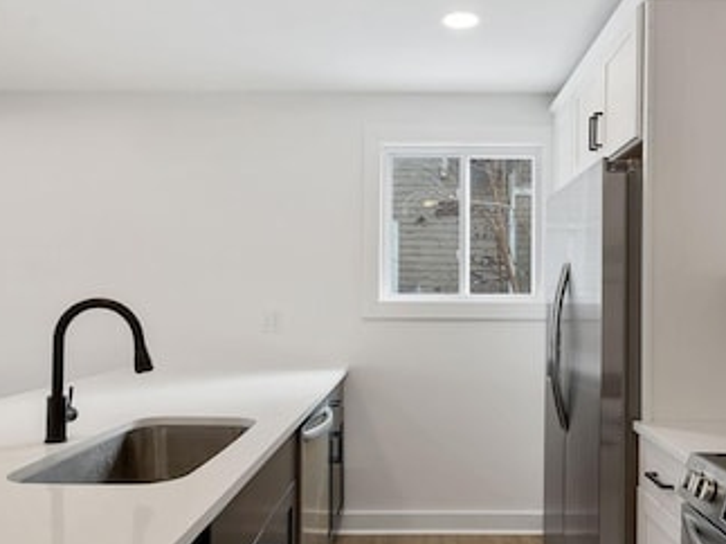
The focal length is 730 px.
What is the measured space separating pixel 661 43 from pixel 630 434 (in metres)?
1.24

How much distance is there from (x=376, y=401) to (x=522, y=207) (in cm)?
131

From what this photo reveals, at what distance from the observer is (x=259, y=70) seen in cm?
355

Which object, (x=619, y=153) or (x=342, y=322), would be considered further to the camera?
(x=342, y=322)

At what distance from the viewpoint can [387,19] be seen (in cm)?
285

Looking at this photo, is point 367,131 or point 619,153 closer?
point 619,153

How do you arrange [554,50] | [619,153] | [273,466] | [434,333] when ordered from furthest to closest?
[434,333]
[554,50]
[619,153]
[273,466]

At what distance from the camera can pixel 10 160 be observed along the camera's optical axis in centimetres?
402

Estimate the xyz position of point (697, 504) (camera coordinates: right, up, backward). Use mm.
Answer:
(764, -530, -1588)

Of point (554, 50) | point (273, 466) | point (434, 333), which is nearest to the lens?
point (273, 466)

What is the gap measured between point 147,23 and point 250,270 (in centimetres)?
136

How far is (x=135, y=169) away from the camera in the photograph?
3966 millimetres

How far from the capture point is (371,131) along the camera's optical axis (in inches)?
152

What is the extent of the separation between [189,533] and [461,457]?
8.99 feet

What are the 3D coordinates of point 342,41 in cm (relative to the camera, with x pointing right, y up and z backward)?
(-8, 96, -311)

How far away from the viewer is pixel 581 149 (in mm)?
3086

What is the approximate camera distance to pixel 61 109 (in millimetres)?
4007

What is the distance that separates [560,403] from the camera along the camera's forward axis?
279cm

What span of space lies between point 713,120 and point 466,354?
1886 millimetres

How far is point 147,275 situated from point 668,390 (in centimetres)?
274

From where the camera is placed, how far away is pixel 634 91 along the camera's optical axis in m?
2.31

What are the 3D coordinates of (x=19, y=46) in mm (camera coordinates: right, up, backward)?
(-1475, 973, -3317)

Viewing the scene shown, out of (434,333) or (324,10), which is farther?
(434,333)
